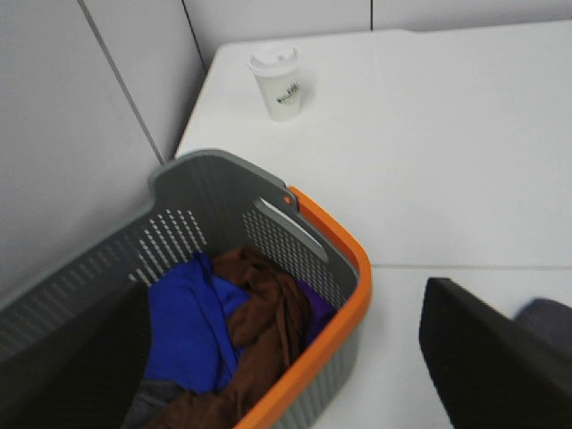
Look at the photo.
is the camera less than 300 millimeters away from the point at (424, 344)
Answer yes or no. Yes
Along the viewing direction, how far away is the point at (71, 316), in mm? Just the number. 488
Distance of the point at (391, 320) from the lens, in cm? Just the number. 52.4
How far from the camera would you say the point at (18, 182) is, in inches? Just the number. 18.2
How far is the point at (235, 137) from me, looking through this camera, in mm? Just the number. 800
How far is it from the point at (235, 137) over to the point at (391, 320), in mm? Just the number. 432
